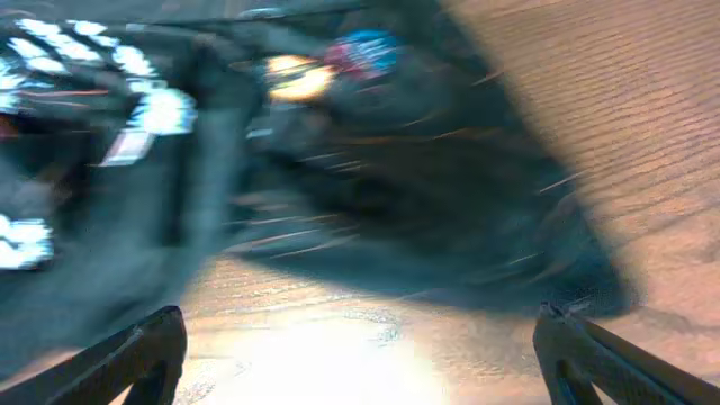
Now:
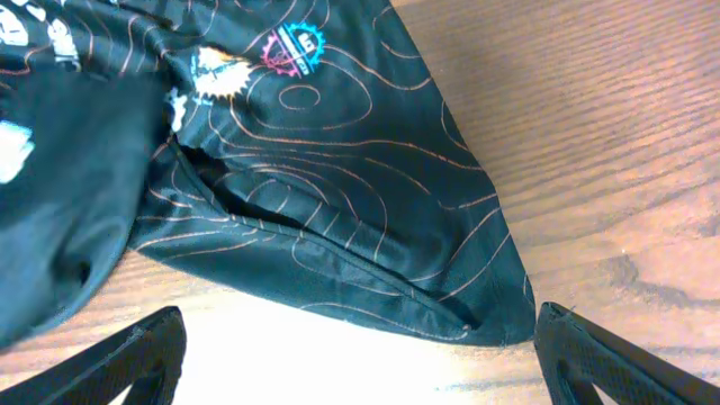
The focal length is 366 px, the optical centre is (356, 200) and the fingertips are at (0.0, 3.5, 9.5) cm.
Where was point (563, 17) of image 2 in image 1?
[558, 49]
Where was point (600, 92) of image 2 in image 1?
[597, 121]
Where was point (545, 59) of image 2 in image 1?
[543, 88]
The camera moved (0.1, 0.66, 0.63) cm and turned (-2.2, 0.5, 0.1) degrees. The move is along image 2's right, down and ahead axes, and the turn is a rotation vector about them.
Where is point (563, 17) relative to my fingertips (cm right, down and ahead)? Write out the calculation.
Same point in image 1: (558, 49)
Lens distortion: small
Without the rotation = (558, 49) rotated by (2.2, -0.5, -0.1) degrees = (557, 33)
Shift in y = 33 - 17 = 16 px
Pixels from centre = 33 - 200 = -167 px
Depth = (focal length · move down - pixels from centre · move ahead) / shift = (366 · 0.66 - (-167) · 0.63) / 16 = (241.56 - (-105.21)) / 16 = 346.77 / 16 = 21.7 cm
Right of the camera ≈ 12.4 cm
Down from the camera ≈ -11.0 cm
From the fingertips = (right, down, depth) - fingertips = (12.4, -11.0, 21.7) - (0.0, 3.5, 9.5) = (12.4, -14.5, 12.2) cm
If I closed now, would that point be between the fingertips? no
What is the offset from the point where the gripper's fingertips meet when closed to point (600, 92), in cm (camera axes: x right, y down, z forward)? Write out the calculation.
Same point in image 1: (597, 121)
Lens distortion: small
Without the rotation = (597, 121) rotated by (2.2, -0.5, -0.1) degrees = (594, 106)
Shift in y = 106 - 92 = 14 px
Pixels from centre = 106 - 200 = -94 px
Depth = (focal length · move down - pixels from centre · move ahead) / shift = (366 · 0.66 - (-94) · 0.63) / 14 = (241.56 - (-59.22)) / 14 = 300.78 / 14 = 21.5 cm
Right of the camera ≈ 14.5 cm
Down from the camera ≈ -6.4 cm
From the fingertips = (right, down, depth) - fingertips = (14.5, -6.4, 21.5) - (0.0, 3.5, 9.5) = (14.5, -9.9, 12.0) cm
If I closed now, would that point be between the fingertips? no
